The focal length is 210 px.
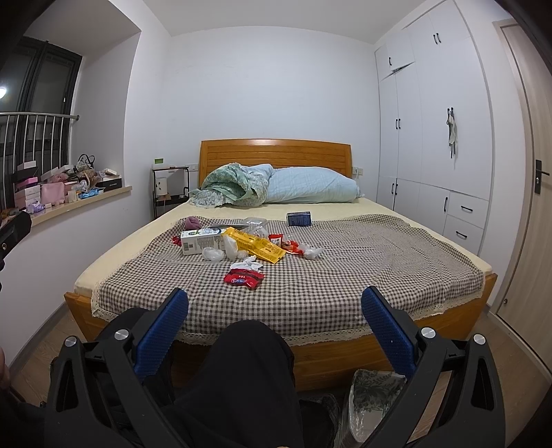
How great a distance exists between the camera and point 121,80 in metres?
1.258

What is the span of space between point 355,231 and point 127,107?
2.141 metres

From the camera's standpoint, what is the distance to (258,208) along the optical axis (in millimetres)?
1539

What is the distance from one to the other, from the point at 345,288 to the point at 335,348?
177 mm

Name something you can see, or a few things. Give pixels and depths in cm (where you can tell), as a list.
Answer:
- white carton (204, 241): 73.2 cm
- blue box (298, 218): 112.3 cm
- window sill (86, 202)
- bed (345, 359): 53.0 cm
- checked cloth (345, 276): 61.3 cm
- yellow wrapper (257, 246): 71.0 cm

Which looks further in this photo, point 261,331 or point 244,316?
point 244,316

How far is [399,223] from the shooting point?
1133 mm

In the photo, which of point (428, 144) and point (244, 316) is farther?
point (428, 144)

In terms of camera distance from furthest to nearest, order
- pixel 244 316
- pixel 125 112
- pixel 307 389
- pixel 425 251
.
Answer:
pixel 125 112, pixel 425 251, pixel 307 389, pixel 244 316

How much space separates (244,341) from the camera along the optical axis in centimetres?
31.4

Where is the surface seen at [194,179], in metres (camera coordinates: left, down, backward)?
(0.935, -0.576, -2.294)

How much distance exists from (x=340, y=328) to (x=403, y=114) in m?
2.320

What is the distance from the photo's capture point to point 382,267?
654mm

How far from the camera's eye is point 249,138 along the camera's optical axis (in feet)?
7.384

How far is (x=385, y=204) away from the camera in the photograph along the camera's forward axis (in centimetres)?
234.4

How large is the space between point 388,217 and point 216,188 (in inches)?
47.55

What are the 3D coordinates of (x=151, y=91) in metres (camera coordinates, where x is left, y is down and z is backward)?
(1.382, -1.540, -1.716)

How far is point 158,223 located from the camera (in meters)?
1.106
